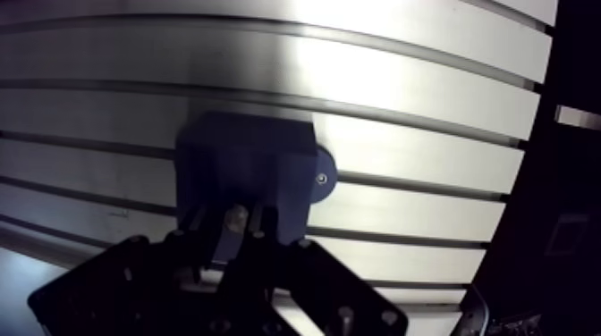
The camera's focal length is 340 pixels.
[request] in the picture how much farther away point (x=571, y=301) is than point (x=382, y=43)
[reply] Around 141.7 cm deeper.
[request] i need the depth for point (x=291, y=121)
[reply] I'd say 23.0 cm.
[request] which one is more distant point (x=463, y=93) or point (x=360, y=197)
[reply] The farther one is point (x=360, y=197).
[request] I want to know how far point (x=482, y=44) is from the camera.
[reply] 21.0 cm.
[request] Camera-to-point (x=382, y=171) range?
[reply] 25.1 cm from the camera.
